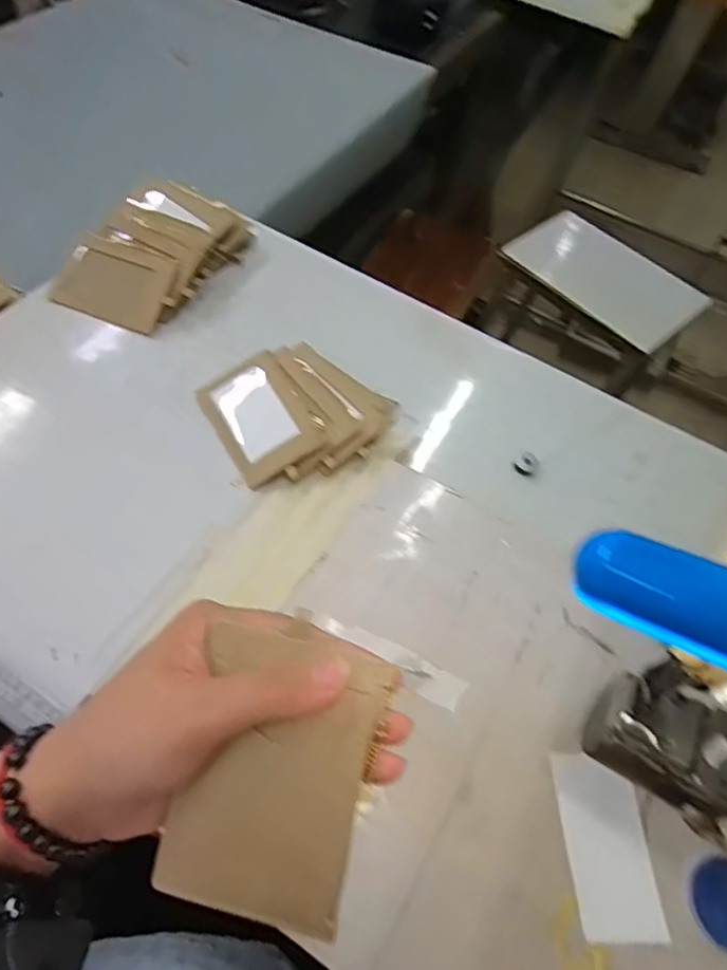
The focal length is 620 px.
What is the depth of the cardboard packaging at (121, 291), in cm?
58.0
